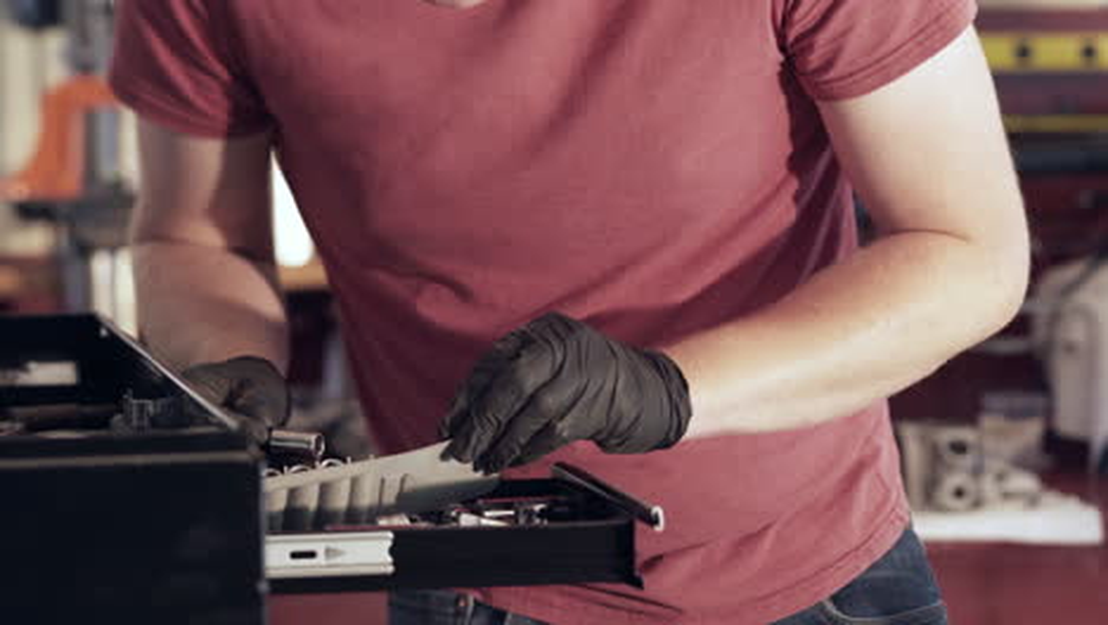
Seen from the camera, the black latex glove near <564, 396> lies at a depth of 1.6 m.
